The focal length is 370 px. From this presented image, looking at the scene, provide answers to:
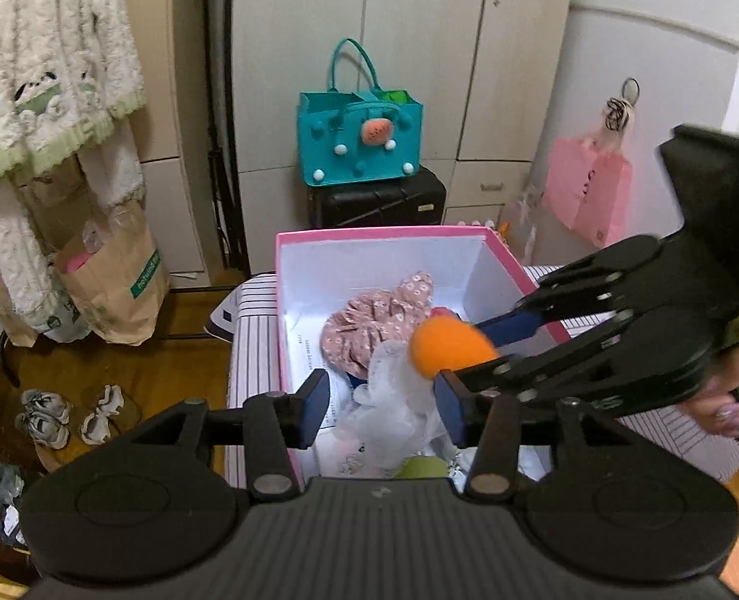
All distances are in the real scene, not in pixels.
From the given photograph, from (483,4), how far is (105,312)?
1368 millimetres

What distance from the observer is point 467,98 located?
1.000 m

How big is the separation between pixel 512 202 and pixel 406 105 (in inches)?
27.71

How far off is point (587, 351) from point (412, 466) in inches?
6.23

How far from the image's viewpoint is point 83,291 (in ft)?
2.448

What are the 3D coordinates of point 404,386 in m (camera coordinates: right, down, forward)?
(0.022, 0.056, 0.235)

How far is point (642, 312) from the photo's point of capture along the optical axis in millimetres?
134

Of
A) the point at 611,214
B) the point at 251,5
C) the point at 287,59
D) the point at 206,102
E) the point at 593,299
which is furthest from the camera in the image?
the point at 206,102

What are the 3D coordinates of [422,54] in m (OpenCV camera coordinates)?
(0.144, -0.689, 0.865)

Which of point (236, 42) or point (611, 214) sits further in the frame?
point (611, 214)

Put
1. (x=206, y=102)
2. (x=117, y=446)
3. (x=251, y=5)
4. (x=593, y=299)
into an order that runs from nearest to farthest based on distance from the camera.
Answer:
(x=117, y=446) → (x=593, y=299) → (x=251, y=5) → (x=206, y=102)

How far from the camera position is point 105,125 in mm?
649

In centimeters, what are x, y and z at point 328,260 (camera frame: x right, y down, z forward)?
(-3.8, -3.6, 33.6)

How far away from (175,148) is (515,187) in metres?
1.215

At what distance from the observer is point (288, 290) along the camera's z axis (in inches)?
13.84

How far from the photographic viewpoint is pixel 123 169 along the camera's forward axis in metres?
0.852

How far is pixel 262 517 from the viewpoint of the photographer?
49 mm

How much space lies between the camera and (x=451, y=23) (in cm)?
81.1

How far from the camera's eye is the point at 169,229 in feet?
3.666

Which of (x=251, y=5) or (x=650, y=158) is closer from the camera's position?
(x=251, y=5)

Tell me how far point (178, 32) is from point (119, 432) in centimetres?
118.0

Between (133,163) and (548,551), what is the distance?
1203 mm

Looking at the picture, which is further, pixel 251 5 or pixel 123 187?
pixel 123 187
